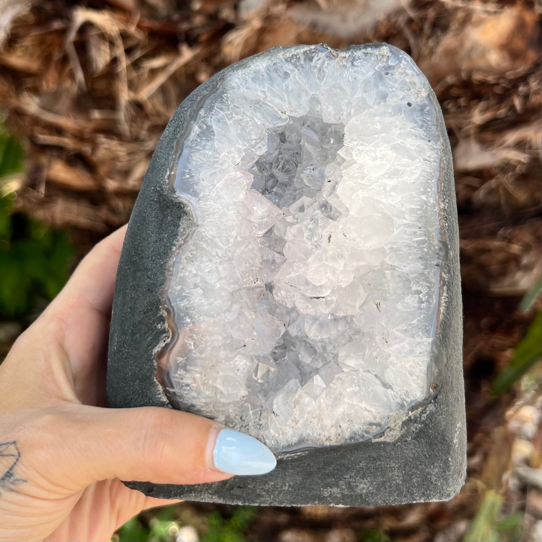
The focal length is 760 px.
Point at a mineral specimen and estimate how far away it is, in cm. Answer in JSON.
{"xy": [307, 249], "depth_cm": 23.2}
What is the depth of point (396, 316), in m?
0.23
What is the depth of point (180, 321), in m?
0.23
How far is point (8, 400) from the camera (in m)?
0.24
